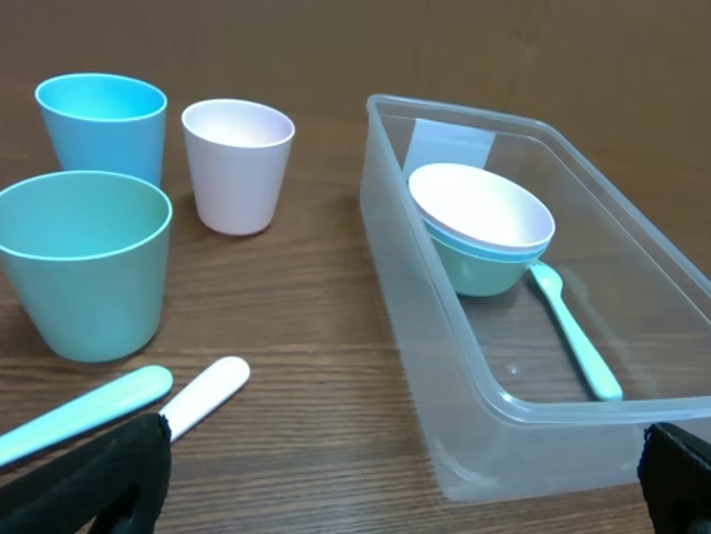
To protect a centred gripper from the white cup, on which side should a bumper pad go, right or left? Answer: left
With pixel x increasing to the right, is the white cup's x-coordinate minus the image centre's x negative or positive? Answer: negative
